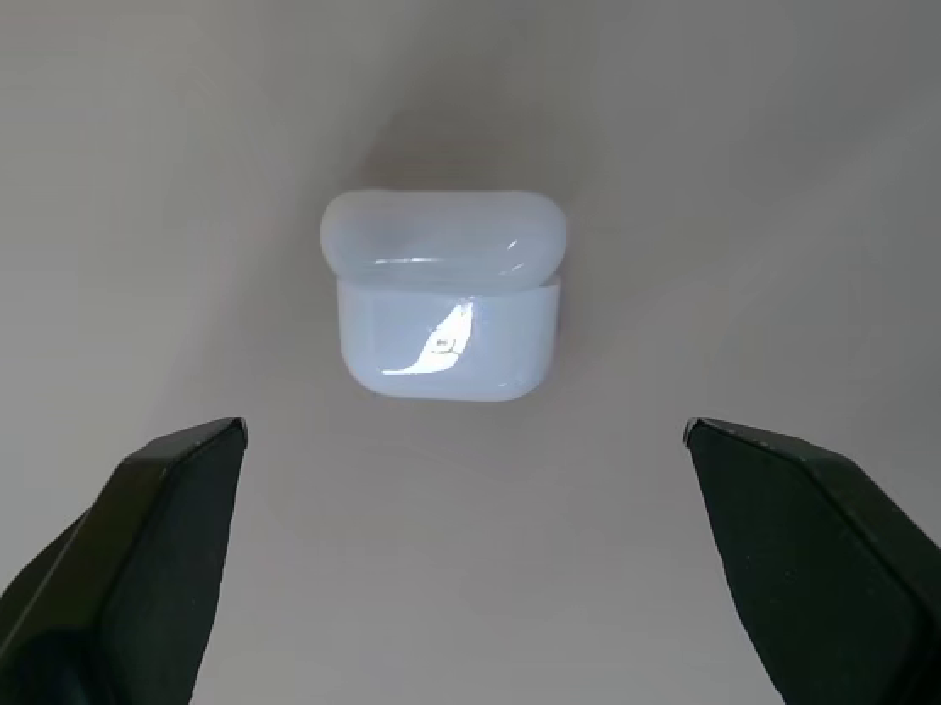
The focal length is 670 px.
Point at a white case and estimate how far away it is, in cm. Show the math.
Location: (441, 316)
Endpoints: (339, 294), (559, 297)
Span in pixels = √((559 - 339)² + (297 - 294)²) = 220 px
True span ≈ 4.5 cm
Distance = focal length × true span / span in pixels = 670 × 4.5 / 220 = 13.7 cm
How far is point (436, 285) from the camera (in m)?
0.130
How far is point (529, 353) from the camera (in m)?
0.136
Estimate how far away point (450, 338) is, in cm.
13.6
